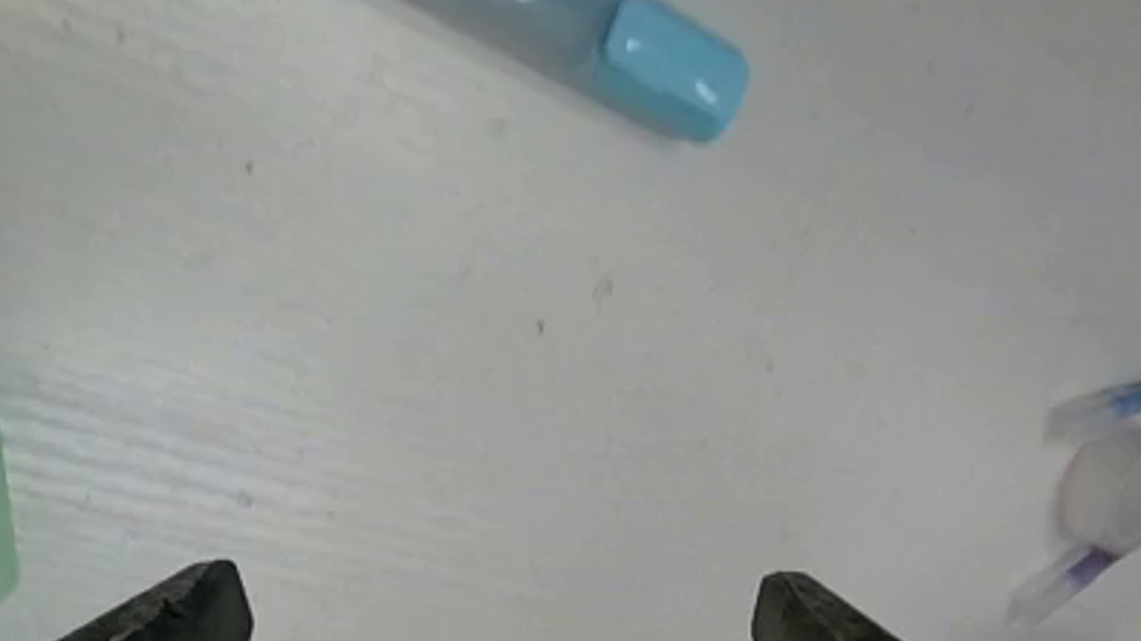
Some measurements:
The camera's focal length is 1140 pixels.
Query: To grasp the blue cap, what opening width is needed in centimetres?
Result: roughly 2.2 cm
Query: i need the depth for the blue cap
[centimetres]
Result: roughly 24.6 cm
